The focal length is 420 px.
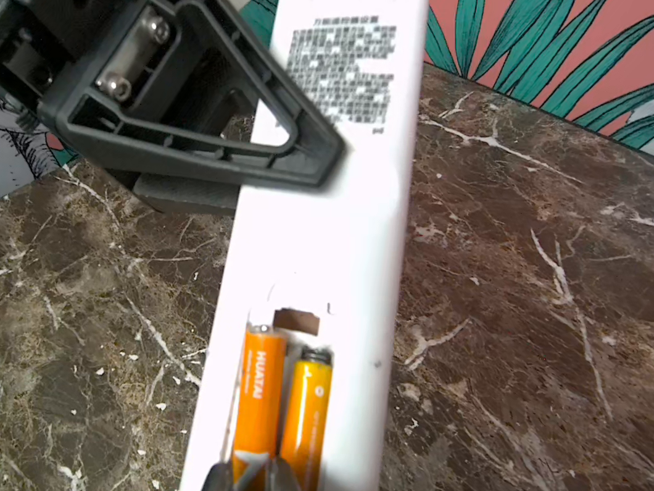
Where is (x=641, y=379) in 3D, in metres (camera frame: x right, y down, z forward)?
(0.225, 0.092, 0.357)

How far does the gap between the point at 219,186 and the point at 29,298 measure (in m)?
0.375

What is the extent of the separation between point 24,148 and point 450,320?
22.87 inches

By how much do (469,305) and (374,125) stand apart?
11.90 inches

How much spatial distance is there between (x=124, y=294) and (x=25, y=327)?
10.2 centimetres

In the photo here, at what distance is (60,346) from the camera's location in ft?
1.160

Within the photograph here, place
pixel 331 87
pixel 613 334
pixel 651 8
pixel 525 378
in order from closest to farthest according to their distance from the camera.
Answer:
1. pixel 331 87
2. pixel 525 378
3. pixel 613 334
4. pixel 651 8

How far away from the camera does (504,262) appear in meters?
0.424

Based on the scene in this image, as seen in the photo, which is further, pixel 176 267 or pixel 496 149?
pixel 496 149

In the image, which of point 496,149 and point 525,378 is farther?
point 496,149

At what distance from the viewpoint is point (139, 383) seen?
1.099 feet

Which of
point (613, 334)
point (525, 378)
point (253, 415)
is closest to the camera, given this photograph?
point (253, 415)

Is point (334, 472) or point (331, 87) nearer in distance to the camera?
point (334, 472)

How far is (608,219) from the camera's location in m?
0.456

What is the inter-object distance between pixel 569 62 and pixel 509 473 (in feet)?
1.498

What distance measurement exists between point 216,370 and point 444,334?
0.978 feet

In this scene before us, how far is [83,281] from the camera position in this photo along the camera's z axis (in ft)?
1.312

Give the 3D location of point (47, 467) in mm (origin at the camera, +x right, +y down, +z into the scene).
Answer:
(-219, 164, 290)

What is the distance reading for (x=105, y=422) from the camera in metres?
0.314

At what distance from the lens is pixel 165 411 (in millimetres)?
322

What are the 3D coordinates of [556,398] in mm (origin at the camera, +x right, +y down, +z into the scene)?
(164, 105, 345)

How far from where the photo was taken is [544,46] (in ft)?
1.867

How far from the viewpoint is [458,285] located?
406 millimetres
